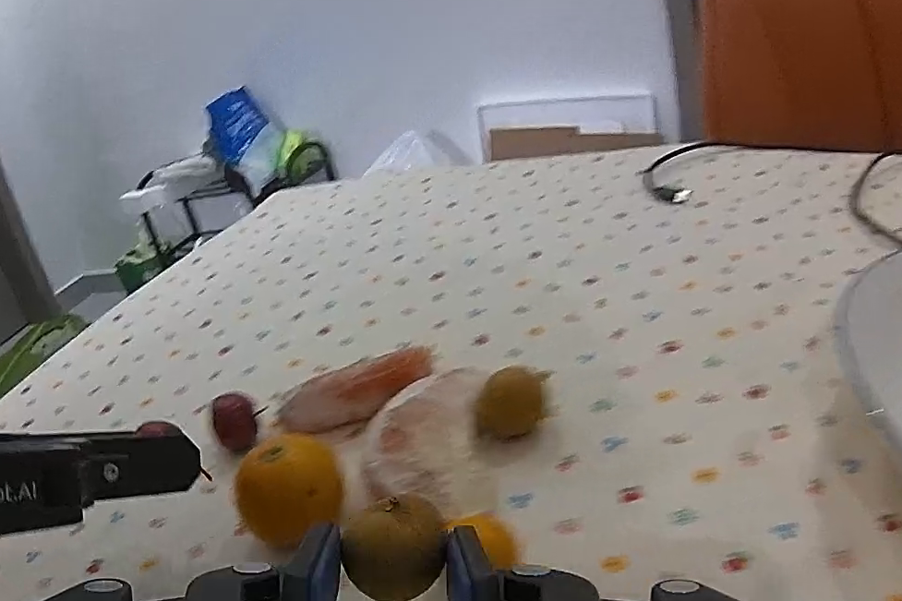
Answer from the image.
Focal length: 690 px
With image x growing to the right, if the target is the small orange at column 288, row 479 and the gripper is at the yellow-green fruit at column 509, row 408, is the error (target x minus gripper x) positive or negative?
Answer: negative
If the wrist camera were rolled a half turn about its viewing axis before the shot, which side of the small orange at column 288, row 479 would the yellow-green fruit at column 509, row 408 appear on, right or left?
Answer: left
